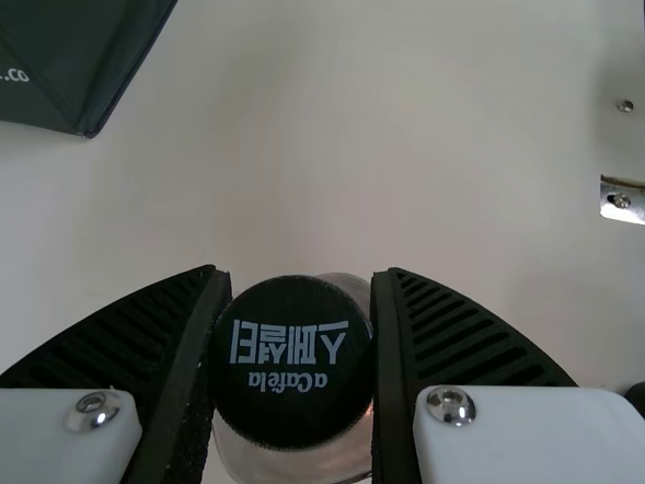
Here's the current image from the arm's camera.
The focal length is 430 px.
What's the depth to the spot at column 544, row 162? Give it in centimeters. Format: JSON

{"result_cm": 34.0}

What's the distance between the spot at column 423, row 219 and the spot at column 250, row 103? Give it in centimeters. Format: JSON

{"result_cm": 18.4}

depth from camera for the spot at column 594, row 45
Give it in centimeters. Format: JSON

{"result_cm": 39.0}

Which is the far one, the spot at column 27, row 412 or the spot at column 250, row 103? Format: JSON

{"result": "spot at column 250, row 103"}

Between the spot at column 594, row 45 and the spot at column 27, row 412, how far is it? Give it in centimeters. Format: JSON

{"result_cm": 48.8}

Give the 3D distance separating the spot at column 546, row 35 and the spot at column 544, row 162. Give it in centimeters. Format: JSON

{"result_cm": 14.8}

Estimate the camera's range to the spot at column 103, row 154. Give it in centimeters. Format: JSON

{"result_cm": 36.2}

How far back from the lens is the spot at column 546, row 35? Give it in centimeters. Format: JSON

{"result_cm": 39.7}

